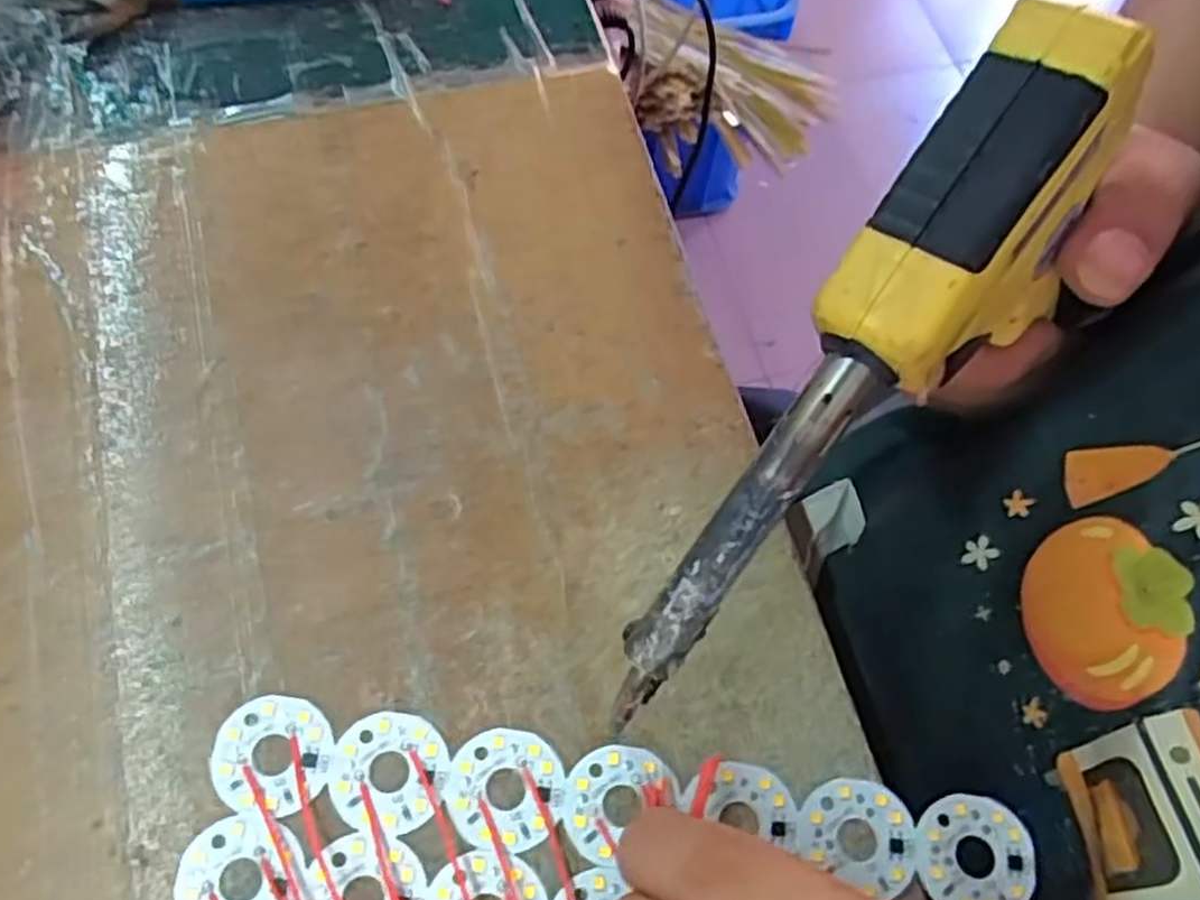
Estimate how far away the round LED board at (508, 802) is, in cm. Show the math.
Opposite edges: (510, 729), (510, 854)
Physical size ~ 3.2 cm
Apparent size = 854 - 729 = 125 px
Focal length ~ 860 px
Distance from the camera = focal length * physical size / apparent size = 860 * 3.2 / 125 = 22.0 cm
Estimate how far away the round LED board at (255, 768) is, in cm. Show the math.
Opposite edges: (210, 756), (330, 756)
Physical size ~ 3.1 cm
Apparent size = 330 - 210 = 120 px
Distance from the camera = focal length * physical size / apparent size = 860 * 3.1 / 120 = 22.2 cm
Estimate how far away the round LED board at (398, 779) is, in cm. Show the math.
Opposite edges: (389, 711), (390, 836)
Physical size ~ 3.2 cm
Apparent size = sqrt((390 - 389)**2 + (836 - 711)**2) = 125 px
Distance from the camera = focal length * physical size / apparent size = 860 * 3.2 / 125 = 22.0 cm
